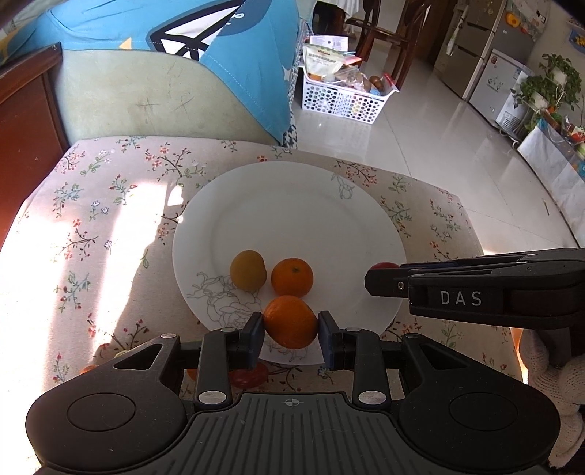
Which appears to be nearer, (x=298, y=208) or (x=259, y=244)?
(x=259, y=244)

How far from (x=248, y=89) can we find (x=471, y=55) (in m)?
3.022

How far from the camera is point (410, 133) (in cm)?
119.5

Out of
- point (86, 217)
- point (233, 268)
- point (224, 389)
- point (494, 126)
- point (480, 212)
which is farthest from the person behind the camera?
point (494, 126)

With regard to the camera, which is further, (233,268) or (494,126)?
(494,126)

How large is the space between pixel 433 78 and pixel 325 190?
126.64 inches

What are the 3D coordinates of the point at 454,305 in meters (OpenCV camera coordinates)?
(0.067, 0.022, 0.099)

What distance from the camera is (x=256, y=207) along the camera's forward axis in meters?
0.255

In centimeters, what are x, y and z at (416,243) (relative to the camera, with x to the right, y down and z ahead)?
(13.4, -1.1, 27.8)

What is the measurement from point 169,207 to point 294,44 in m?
0.221

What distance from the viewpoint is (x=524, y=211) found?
107.8 cm

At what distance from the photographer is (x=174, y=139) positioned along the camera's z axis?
29.0 cm

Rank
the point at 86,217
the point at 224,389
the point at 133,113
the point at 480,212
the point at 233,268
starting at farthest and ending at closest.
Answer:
the point at 480,212 → the point at 133,113 → the point at 86,217 → the point at 233,268 → the point at 224,389

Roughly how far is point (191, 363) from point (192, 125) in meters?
0.292

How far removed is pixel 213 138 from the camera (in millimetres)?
306

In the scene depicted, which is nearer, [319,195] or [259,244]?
[259,244]

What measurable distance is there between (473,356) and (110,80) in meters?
0.500

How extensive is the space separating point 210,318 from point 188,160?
0.620ft

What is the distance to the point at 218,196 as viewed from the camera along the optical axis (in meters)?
0.246

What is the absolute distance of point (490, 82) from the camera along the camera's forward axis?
1.675m

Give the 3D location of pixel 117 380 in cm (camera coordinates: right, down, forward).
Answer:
(-4.9, 3.5, 5.8)

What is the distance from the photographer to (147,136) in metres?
0.287

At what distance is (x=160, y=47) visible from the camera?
0.201 m
